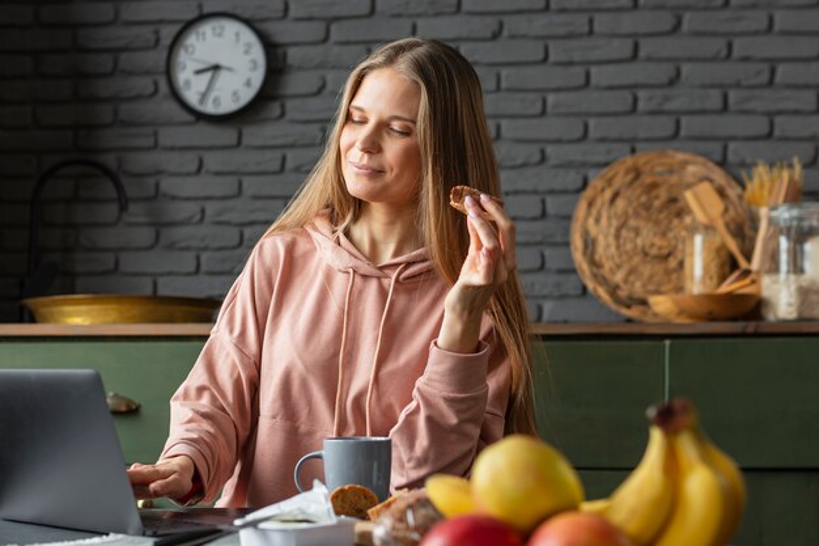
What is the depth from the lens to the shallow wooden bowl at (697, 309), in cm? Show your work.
Opposite edges: (648, 304), (759, 301)
True size across the line of sight: about 24.0 cm
Size in the image = sqrt((759 - 648)^2 + (304 - 301)^2) = 111 px
Focal length: about 1140 px
Distance = focal length * true size / size in the image = 1140 * 24.0 / 111 = 246.5 cm
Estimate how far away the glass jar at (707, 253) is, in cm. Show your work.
Opposite edges: (696, 222), (696, 293)
True size across the line of sight: about 16.8 cm
Size in the image = 293 - 222 = 71 px
Distance = focal length * true size / size in the image = 1140 * 16.8 / 71 = 269.7 cm
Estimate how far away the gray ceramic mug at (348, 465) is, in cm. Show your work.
Opposite edges: (293, 470), (391, 470)
True size across the line of sight: about 10.6 cm
Size in the image = 391 - 293 = 98 px
Distance = focal length * true size / size in the image = 1140 * 10.6 / 98 = 123.3 cm
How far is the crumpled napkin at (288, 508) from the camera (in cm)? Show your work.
Opposite edges: (234, 522), (336, 517)
True size across the line of sight: about 9.2 cm
Size in the image = sqrt((336 - 234)^2 + (522 - 517)^2) = 102 px
Distance = focal length * true size / size in the image = 1140 * 9.2 / 102 = 102.8 cm
